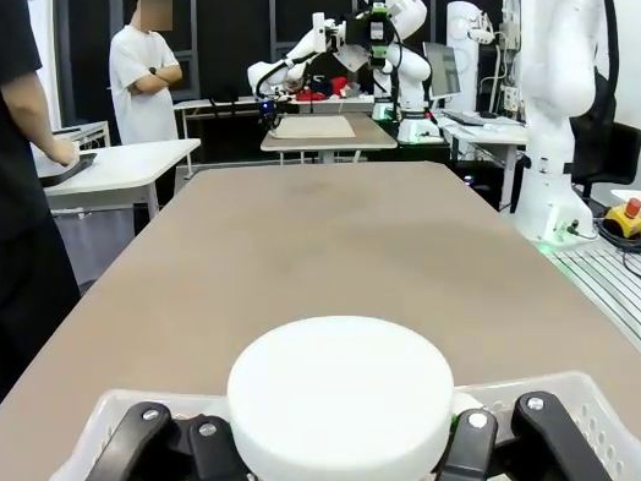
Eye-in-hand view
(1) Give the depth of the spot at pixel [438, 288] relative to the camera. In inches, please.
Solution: Around 19.0 in.
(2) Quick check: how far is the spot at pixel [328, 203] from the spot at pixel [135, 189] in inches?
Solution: That's roughly 24.1 in.
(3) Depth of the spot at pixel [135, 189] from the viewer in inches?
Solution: It's 43.5 in away.
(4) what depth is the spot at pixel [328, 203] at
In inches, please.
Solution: I'd say 30.2 in.
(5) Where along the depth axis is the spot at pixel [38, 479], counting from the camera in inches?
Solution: It's about 9.2 in away.
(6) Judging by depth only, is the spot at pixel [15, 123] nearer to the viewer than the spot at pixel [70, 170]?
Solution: yes
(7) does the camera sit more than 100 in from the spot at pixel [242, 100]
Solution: yes
